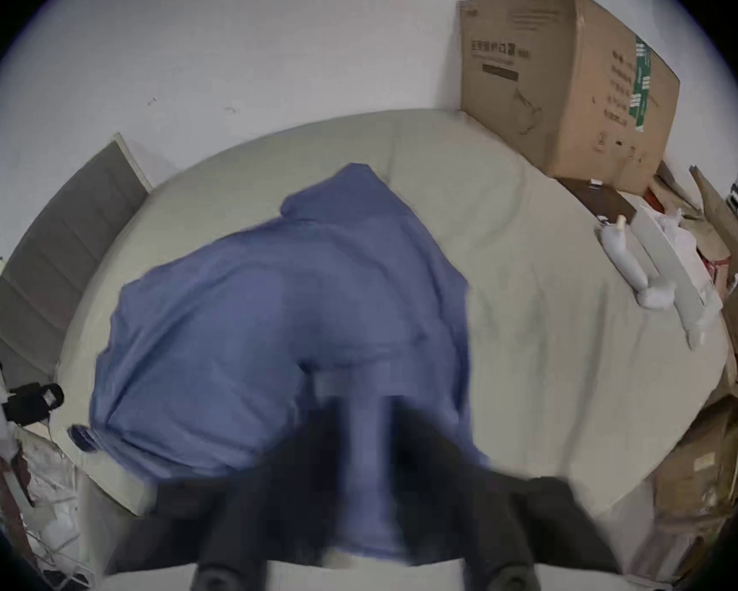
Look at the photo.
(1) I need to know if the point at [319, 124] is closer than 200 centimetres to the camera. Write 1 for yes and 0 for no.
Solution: 1
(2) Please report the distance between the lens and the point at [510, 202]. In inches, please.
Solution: 14.6 inches
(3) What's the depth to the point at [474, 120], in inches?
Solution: 26.1 inches
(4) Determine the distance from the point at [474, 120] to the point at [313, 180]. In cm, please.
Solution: 64.4 centimetres
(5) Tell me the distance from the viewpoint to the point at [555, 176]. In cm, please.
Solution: 43.3 centimetres
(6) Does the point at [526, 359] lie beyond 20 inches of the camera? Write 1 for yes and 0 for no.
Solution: 0
